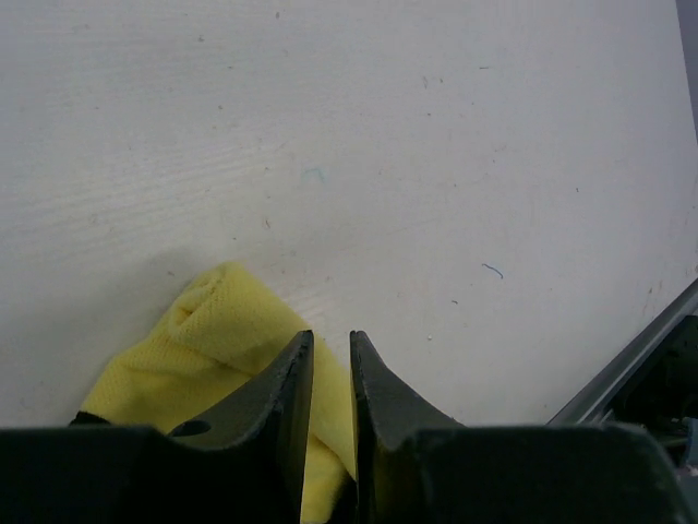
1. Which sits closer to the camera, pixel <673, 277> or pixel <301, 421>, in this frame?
Pixel <301, 421>
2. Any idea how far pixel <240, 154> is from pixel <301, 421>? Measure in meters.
Approx. 0.138 m
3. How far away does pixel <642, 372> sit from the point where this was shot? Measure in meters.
Approx. 0.405 m
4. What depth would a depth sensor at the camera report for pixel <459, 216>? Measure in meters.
Approx. 0.282 m
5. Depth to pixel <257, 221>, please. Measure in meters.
Approx. 0.203 m
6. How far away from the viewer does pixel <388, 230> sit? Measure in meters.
Approx. 0.248 m
